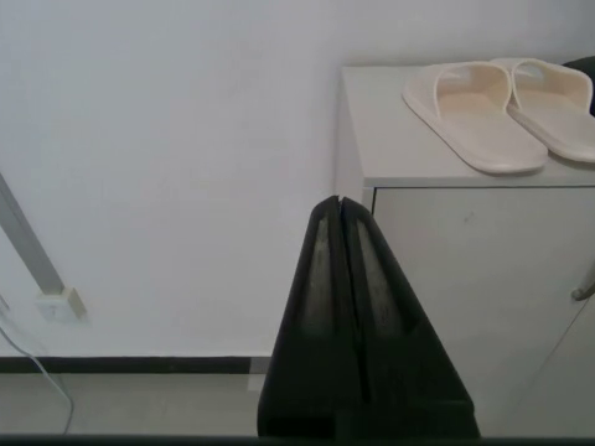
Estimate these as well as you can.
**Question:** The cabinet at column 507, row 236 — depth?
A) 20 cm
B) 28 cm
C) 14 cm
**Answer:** B

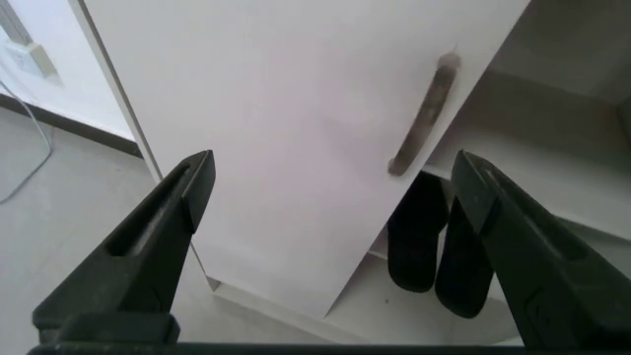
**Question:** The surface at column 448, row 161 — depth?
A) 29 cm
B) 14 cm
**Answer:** A

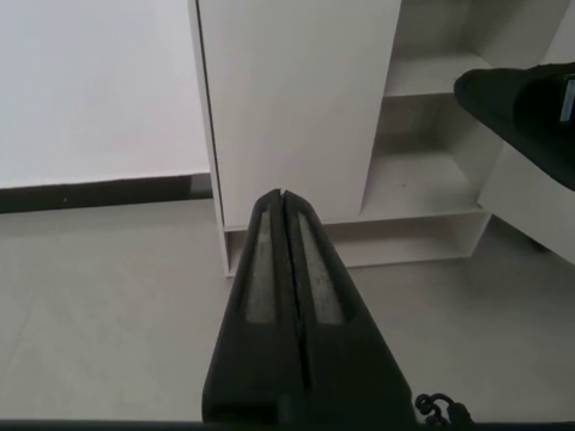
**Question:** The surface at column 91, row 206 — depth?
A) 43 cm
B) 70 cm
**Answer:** B

